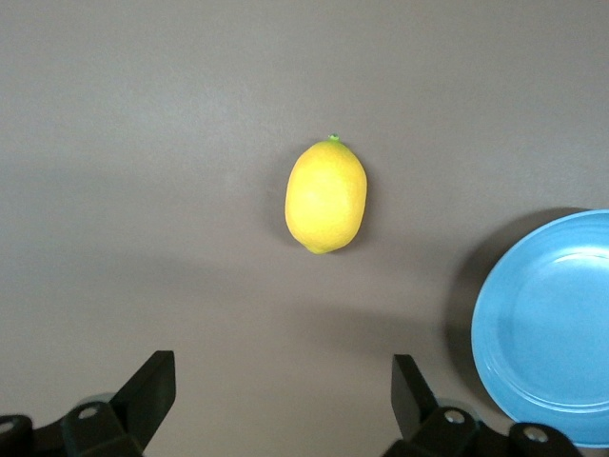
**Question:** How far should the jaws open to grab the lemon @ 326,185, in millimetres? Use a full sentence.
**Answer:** The physical width of the lemon @ 326,185 comes out to 59 mm.

